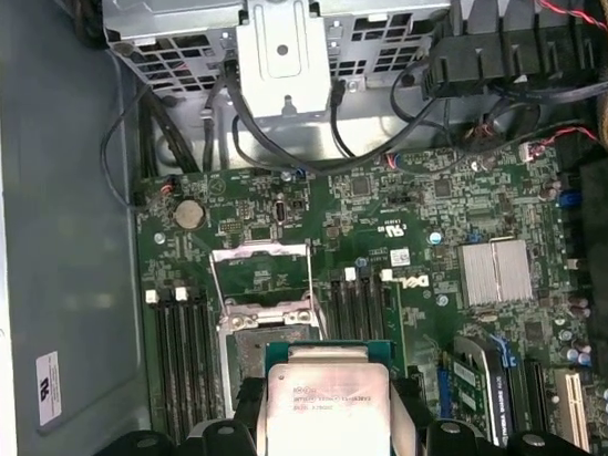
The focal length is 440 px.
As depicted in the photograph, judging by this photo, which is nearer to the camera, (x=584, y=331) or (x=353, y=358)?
(x=353, y=358)

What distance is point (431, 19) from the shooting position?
252 mm

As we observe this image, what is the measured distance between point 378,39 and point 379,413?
0.717 ft

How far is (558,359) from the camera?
0.998 ft

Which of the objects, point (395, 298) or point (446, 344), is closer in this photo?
point (395, 298)

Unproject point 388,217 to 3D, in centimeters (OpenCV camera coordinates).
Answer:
(5.9, -0.7, 31.1)

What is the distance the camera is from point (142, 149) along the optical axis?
330mm

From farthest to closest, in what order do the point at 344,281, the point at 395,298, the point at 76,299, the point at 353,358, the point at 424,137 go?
the point at 424,137, the point at 344,281, the point at 395,298, the point at 76,299, the point at 353,358

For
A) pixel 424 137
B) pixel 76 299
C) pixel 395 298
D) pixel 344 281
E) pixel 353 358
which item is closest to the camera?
pixel 353 358

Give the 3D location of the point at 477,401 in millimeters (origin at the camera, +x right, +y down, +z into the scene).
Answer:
(96, 96, 243)

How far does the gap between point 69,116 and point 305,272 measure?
0.17m

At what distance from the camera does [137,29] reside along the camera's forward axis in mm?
240

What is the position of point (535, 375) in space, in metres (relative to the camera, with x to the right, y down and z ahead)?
(0.157, 0.100, 0.297)

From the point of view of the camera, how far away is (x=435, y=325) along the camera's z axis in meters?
0.31

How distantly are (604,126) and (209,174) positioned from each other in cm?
25.1

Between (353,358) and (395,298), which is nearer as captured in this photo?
(353,358)

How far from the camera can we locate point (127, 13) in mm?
240

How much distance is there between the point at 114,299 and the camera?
0.28 m

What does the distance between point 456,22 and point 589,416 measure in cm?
27.6

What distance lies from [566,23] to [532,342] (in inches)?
8.04

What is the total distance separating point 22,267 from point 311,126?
0.21 m

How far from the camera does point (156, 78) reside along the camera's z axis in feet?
0.97

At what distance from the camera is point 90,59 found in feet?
0.89
